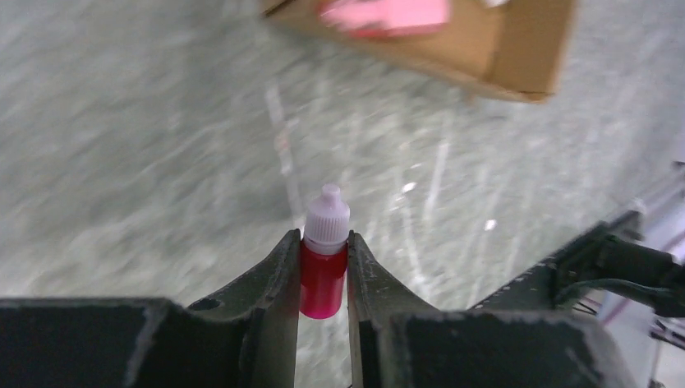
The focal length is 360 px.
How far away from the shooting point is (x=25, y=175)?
0.138 meters

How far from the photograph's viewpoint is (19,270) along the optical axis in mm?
143

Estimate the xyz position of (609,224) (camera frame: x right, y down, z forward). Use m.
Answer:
(0.338, 0.038, 0.443)

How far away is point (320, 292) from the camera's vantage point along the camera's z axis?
121mm

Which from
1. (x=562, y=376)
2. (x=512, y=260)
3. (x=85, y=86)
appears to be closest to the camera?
(x=562, y=376)

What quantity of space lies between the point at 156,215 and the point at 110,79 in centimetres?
6.2

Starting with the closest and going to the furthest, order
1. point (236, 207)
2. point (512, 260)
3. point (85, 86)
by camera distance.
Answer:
point (85, 86), point (236, 207), point (512, 260)

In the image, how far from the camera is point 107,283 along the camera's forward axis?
161 millimetres

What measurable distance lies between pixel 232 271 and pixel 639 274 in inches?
16.63

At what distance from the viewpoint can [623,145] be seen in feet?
1.371

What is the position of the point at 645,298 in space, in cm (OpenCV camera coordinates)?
(31.9, 11.0, 36.8)

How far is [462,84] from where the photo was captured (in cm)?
23.1

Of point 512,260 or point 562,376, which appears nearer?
point 562,376

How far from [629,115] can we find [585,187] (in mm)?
110

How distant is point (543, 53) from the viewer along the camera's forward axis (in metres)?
0.236

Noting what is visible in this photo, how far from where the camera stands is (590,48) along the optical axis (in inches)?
13.22

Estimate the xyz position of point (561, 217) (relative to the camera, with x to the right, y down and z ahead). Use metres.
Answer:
(0.231, 0.025, 0.372)

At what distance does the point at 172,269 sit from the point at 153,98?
3.22 inches

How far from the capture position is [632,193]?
46.3 cm

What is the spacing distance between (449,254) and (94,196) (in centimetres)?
24.1

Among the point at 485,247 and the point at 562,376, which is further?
the point at 485,247

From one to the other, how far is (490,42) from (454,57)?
0.040m

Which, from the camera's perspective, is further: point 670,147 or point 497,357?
point 670,147
